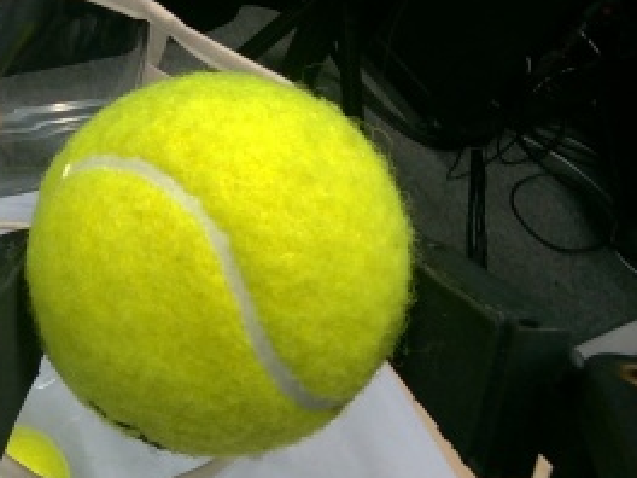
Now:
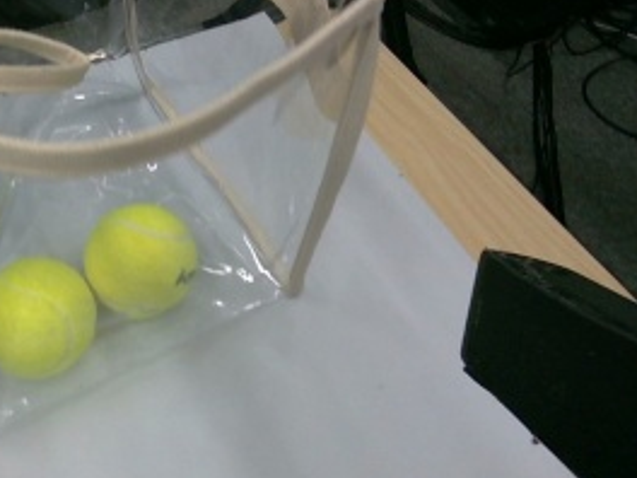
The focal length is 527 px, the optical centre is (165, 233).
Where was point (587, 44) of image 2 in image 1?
[516, 156]
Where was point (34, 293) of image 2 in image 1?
hidden
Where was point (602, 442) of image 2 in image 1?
on the gripper
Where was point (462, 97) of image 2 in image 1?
[407, 192]
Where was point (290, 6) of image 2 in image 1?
hidden
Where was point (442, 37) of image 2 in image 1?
[393, 131]
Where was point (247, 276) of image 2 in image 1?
hidden
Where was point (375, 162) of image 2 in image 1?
hidden
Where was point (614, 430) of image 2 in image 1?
on the gripper
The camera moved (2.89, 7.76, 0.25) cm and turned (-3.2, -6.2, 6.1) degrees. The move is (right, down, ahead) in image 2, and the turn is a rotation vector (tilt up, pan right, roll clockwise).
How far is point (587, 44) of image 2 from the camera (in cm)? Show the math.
In image 1: (516, 156)
Lens distortion: small
Without the rotation = (516, 156) rotated by (3.2, 6.2, -6.1) degrees = (597, 74)
Parallax in y = 74 - 44 = 30 px
Pixels from centre = 74 - 233 = -159 px
Depth = (focal length * move down - pixels from centre * move ahead) / parallax = (527 * 7.76 - (-159) * 0.25) / 30 = (4089.52 - (-39.75)) / 30 = 4129.27 / 30 = 137.6 cm
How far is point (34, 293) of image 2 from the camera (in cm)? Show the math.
In image 1: hidden, so can't triangulate
Depth ≈ 26.9 cm
